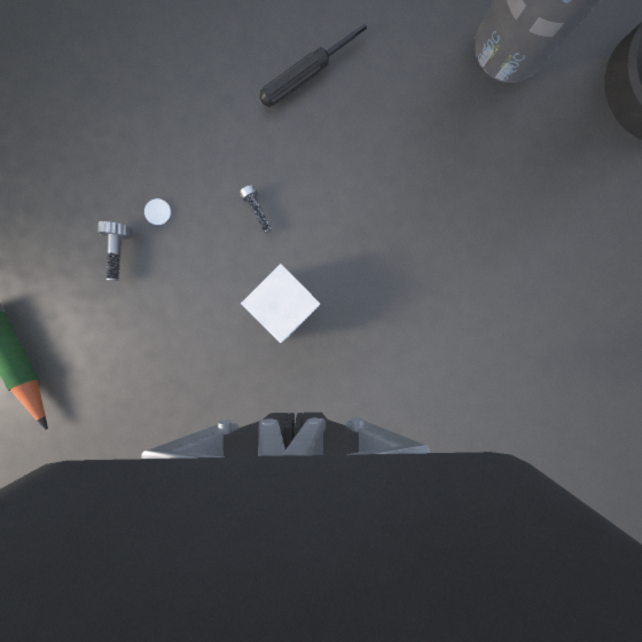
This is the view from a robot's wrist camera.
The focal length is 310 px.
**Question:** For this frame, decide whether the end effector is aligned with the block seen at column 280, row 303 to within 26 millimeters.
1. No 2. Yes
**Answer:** 1

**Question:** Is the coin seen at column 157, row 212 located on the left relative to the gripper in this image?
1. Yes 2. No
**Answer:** 1

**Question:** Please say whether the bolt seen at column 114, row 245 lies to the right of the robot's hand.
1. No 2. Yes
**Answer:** 1

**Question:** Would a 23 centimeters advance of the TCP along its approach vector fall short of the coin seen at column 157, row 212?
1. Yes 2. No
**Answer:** 2

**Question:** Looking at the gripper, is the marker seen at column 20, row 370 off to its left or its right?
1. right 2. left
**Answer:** 2

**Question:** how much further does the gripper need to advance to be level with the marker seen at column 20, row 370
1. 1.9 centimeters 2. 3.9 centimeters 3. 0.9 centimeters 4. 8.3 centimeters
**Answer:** 4

